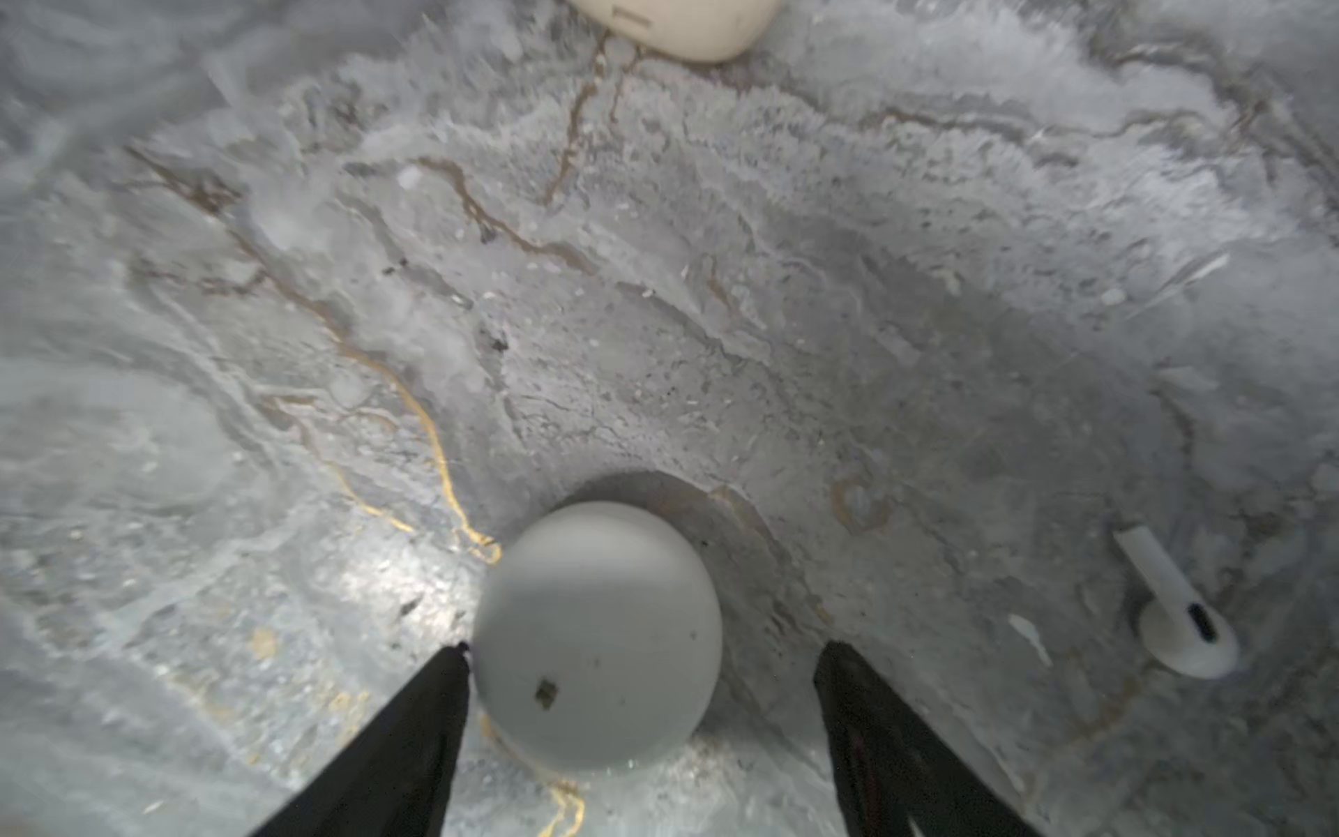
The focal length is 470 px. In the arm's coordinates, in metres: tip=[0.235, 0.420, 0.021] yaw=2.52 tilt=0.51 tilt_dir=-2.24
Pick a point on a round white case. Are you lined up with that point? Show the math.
Round white case: pixel (598, 633)
Going straight down, the gripper lands at: (639, 673)
Error right in the image ≈ -0.008 m
Error up in the image ≈ 0.011 m
Image right, in the arm's axes = (cos(yaw), sin(yaw)) = (cos(2.52), sin(2.52)) = (-0.813, 0.582)
Image up, in the arm's axes = (-sin(yaw), cos(yaw)) = (-0.582, -0.813)
Move = error right × image right + error up × image up = -0.008 × (-0.813, 0.582) + 0.011 × (-0.582, -0.813) = (0.000, -0.014) m
Target = tip + move = (0.235, 0.420) + (0.000, -0.014) = (0.235, 0.406) m
Distance to move = √(0.000² + (-0.014)²) = 0.014 m
Lined up (within 0.02 m)? 0.014 < 0.02, so yes
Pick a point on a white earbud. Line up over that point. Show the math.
White earbud: pixel (1177, 616)
Going straight down, the gripper lands at: (639, 673)
Error right in the image ≈ 0.115 m
Error up in the image ≈ 0.007 m
Image right, in the arm's axes = (cos(yaw), sin(yaw)) = (cos(2.52), sin(2.52)) = (-0.813, 0.582)
Image up, in the arm's axes = (-sin(yaw), cos(yaw)) = (-0.582, -0.813)
Move = error right × image right + error up × image up = 0.115 × (-0.813, 0.582) + 0.007 × (-0.582, -0.813) = (-0.098, 0.061) m
Target = tip + move = (0.235, 0.420) + (-0.098, 0.061) = (0.137, 0.481) m
Distance to move = √((-0.098)² + 0.061²) = 0.115 m
Lined up already (within 0.02 m)? 0.115 ≥ 0.02, so no
